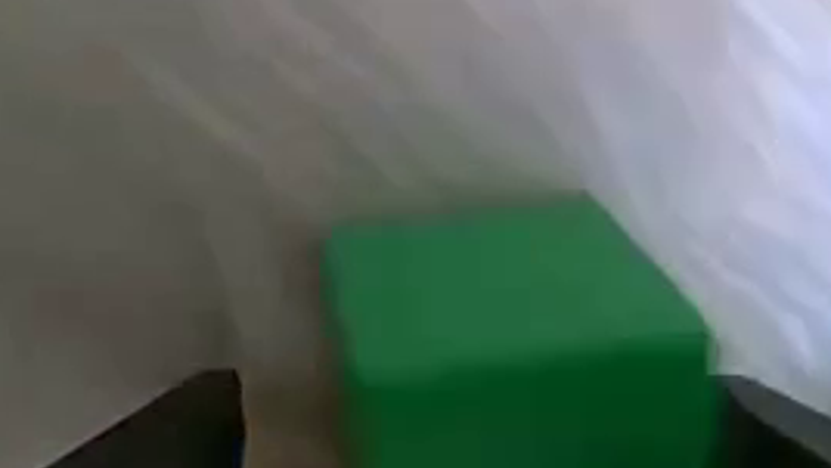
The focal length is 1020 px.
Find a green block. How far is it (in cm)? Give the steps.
Pixel: (522, 333)
Edge pixels: (354, 447), (711, 401)
Size in the image = √((711 - 354)² + (447 - 401)²) = 360 px
True size ≈ 3.0 cm
Depth = focal length · true size / size in the image = 1020 · 3.0 / 360 = 8.5 cm
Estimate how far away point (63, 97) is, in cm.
10.0
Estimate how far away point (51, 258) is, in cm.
10.6
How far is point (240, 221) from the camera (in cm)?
10.7
